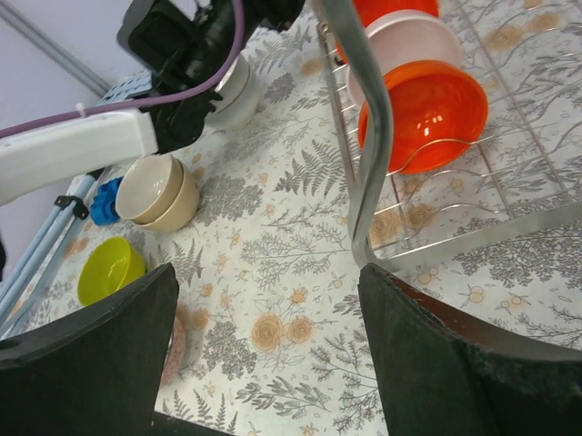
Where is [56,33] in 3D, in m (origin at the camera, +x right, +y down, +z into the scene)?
(-0.541, -0.427, 0.874)

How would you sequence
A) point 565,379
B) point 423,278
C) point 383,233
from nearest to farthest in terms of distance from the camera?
point 565,379, point 423,278, point 383,233

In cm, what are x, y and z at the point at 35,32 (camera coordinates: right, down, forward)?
(-58.2, -42.4, 85.9)

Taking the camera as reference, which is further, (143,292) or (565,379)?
(143,292)

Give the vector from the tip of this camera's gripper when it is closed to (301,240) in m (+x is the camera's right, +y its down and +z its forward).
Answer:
(0.021, 0.007, 0.327)

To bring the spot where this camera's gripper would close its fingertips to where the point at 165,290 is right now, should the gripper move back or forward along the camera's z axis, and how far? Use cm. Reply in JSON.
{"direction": "back", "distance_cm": 1.8}

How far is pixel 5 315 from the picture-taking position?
25.39 inches

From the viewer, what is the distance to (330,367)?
1.268 feet

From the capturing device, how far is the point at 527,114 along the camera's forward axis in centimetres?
40.8

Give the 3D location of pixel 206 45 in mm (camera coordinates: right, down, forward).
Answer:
(-94, -191, 433)

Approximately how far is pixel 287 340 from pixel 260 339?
0.04 metres

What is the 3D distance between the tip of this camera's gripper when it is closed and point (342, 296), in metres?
0.28

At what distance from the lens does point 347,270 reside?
0.43 m

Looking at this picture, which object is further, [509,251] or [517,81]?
[517,81]

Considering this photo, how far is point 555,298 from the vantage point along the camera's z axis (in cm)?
32.5

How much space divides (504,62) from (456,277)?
258 millimetres

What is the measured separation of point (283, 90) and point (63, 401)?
2.008 ft

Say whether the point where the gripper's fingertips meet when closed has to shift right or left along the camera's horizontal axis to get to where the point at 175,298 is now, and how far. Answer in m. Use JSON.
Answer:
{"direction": "left", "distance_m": 0.033}

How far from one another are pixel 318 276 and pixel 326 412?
0.14 metres

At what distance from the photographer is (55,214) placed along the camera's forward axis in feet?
2.38

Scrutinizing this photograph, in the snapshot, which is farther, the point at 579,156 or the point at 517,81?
the point at 517,81

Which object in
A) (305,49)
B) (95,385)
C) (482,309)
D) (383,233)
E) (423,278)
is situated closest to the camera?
(95,385)

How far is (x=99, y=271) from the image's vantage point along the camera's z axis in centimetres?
59.4

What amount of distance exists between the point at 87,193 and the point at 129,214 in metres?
0.28

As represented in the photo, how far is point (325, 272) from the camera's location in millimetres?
439

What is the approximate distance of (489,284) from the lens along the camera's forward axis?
35.2 cm
